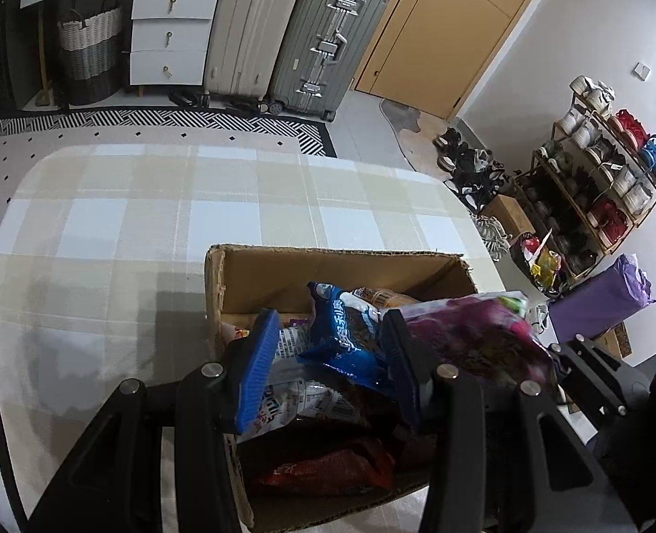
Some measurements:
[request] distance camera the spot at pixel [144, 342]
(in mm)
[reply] 222 mm
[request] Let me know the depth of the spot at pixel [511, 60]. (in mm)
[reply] 1712 mm
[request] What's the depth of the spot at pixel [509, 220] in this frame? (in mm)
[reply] 1393 mm
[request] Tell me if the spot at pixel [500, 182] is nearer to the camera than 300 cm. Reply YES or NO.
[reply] YES
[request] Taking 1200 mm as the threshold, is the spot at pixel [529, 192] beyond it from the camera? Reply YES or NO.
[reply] YES
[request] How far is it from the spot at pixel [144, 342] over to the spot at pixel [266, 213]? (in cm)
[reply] 21.1 cm
